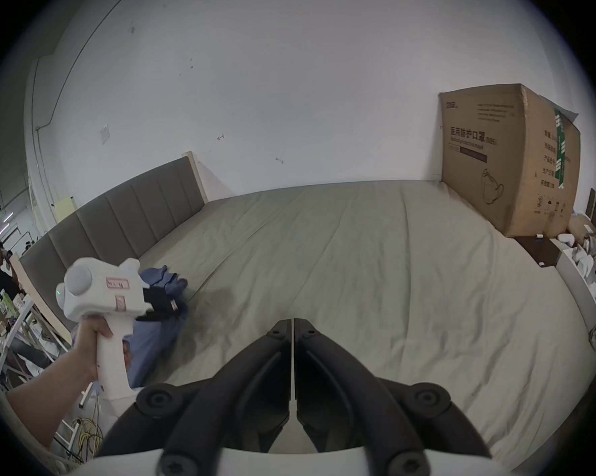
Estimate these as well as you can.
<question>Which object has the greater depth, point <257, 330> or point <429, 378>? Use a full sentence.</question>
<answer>As for point <257, 330> and point <429, 378>, the farther away is point <257, 330>.</answer>
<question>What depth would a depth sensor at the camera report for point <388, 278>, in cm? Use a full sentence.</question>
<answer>Point <388, 278> is at a depth of 36.9 centimetres.</answer>
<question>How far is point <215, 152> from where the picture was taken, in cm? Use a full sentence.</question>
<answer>The camera sees point <215, 152> at a depth of 104.8 centimetres.</answer>
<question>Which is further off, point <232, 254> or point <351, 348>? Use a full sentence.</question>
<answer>Of the pair point <232, 254> and point <351, 348>, the one farther out is point <232, 254>.</answer>
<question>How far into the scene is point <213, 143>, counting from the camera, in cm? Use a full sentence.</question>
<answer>Looking through the camera, point <213, 143> is about 101.8 centimetres away.</answer>
